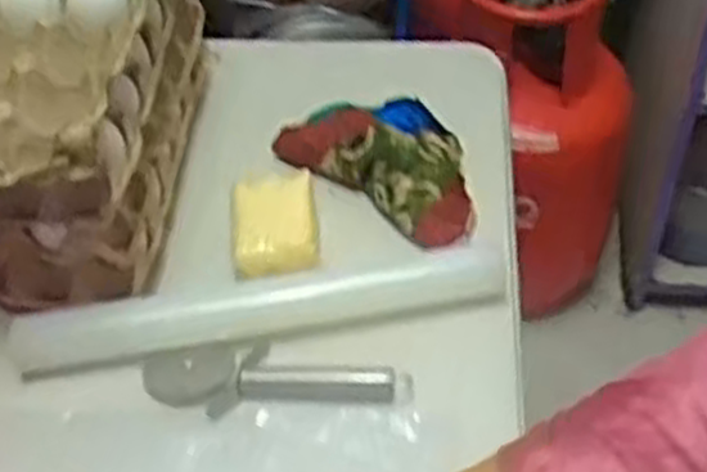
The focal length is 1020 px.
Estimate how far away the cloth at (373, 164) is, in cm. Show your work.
Edge pixels: (288, 125), (467, 236)
Actual span ~ 16.7 cm
Span in pixels = sqrt((467 - 288)**2 + (236 - 125)**2) = 211 px
Distance = focal length * actual span / span in pixels = 1020 * 16.7 / 211 = 80.7 cm
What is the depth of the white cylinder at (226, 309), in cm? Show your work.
Edge pixels: (8, 349), (506, 268)
Actual span ~ 35.2 cm
Span in pixels = sqrt((506 - 8)**2 + (349 - 268)**2) = 505 px
Distance = focal length * actual span / span in pixels = 1020 * 35.2 / 505 = 71.1 cm
